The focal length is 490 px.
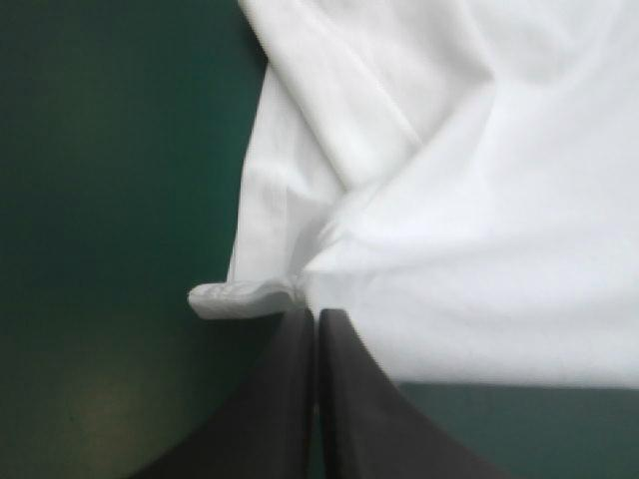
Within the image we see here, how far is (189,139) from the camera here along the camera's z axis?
241 millimetres

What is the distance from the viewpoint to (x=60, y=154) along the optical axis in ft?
0.785

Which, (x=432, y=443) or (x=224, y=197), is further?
(x=224, y=197)

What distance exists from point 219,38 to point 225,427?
22.3cm

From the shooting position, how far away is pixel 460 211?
217mm

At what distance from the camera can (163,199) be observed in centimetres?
23.4

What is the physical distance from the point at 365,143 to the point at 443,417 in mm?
122

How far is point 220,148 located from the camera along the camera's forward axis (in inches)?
9.44

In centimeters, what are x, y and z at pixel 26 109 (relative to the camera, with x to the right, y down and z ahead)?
(-14.2, -5.2, 24.5)

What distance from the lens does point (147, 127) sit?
0.797 ft

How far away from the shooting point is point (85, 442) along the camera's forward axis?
0.689 feet

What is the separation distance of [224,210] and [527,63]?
158mm

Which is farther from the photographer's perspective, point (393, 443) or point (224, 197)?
point (224, 197)

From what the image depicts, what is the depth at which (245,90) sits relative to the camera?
0.246 meters

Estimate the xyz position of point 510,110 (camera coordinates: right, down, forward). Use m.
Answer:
(0.090, -0.048, 0.228)

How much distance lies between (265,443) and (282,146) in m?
0.178

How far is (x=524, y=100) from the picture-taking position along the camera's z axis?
0.230 m

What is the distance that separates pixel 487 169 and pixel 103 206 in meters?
0.178

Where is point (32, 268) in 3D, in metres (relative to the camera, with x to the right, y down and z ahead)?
(-0.129, 0.025, 0.227)

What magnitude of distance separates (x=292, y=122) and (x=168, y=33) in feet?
0.275

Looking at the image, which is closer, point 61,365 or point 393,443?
point 393,443
